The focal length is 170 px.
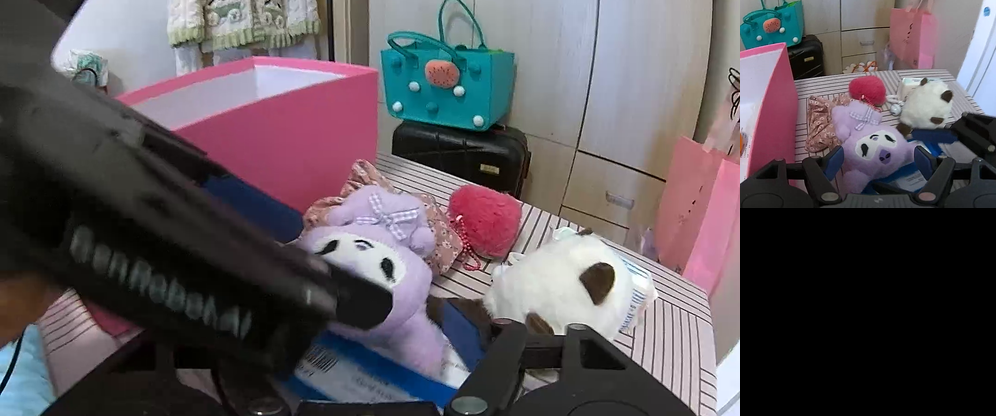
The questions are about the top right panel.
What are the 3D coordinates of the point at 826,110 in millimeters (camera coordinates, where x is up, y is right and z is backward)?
(-8, -55, -218)

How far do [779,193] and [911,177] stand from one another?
16.0 cm

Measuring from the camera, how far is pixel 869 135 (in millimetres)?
169

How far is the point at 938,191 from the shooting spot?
2.34 inches

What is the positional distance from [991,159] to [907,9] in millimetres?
804

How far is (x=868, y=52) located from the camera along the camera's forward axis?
3.668 ft

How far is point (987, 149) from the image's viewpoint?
11.4cm

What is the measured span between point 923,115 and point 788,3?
2.958 ft

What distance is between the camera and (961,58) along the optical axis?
0.52 metres

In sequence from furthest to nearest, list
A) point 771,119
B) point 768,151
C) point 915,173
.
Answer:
point 915,173 > point 771,119 > point 768,151

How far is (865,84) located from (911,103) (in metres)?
0.08

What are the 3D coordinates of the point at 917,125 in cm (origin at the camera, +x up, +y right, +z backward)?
(-3.0, 7.0, -22.7)

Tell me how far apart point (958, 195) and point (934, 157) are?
0.05 metres

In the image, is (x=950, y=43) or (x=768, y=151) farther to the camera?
(x=950, y=43)

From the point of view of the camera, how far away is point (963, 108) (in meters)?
0.29

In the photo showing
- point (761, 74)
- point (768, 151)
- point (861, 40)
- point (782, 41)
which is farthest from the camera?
point (861, 40)

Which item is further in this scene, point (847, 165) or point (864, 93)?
point (864, 93)

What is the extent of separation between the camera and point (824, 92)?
304mm

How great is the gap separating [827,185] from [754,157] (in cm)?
6.7

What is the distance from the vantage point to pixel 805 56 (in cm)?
75.0

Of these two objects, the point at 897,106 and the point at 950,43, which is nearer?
the point at 897,106

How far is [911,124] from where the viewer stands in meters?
0.23

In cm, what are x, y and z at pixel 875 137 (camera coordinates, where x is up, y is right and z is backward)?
(-3.4, 0.8, -16.7)
